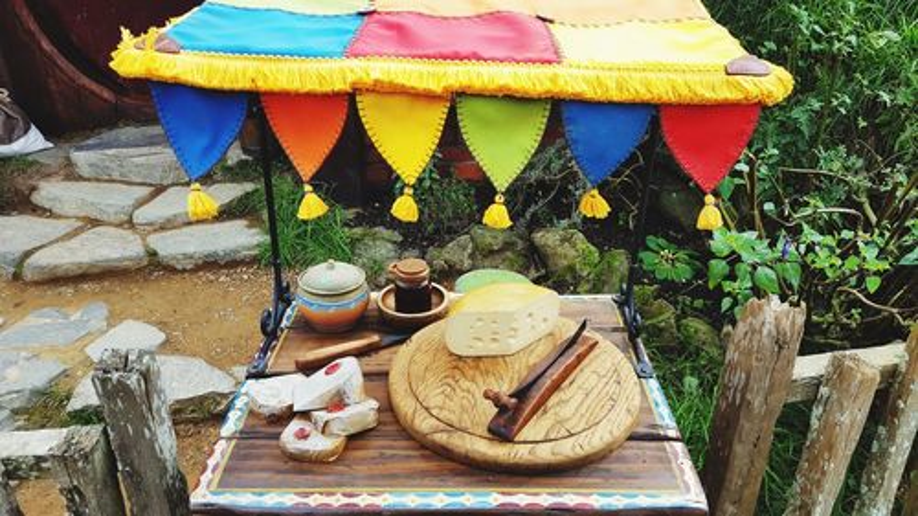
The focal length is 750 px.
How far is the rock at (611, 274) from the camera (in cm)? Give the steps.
Opposite edges: (619, 249), (606, 293)
Real size across the line of sight: about 21.6 cm
Size in the image = sqrt((619 - 606)^2 + (293 - 249)^2) = 46 px
Distance = focal length * real size / size in the image = 750 * 21.6 / 46 = 352.2 cm
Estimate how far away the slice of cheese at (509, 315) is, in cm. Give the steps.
Opposite edges: (444, 319), (558, 319)
Real size across the line of sight: about 28.6 cm
Size in the image = 558 - 444 = 114 px
Distance = focal length * real size / size in the image = 750 * 28.6 / 114 = 188.2 cm
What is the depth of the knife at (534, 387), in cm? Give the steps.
Opposite edges: (585, 319), (487, 431)
Real size across the line of sight: about 34.6 cm
Size in the image = sqrt((585 - 487)^2 + (431 - 319)^2) = 149 px
Distance = focal length * real size / size in the image = 750 * 34.6 / 149 = 174.2 cm
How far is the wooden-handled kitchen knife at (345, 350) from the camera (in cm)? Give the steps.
Opposite edges: (296, 369), (409, 334)
Real size across the line of sight: about 32.3 cm
Size in the image = sqrt((409 - 296)^2 + (369 - 334)^2) = 118 px
Distance = focal length * real size / size in the image = 750 * 32.3 / 118 = 205.3 cm
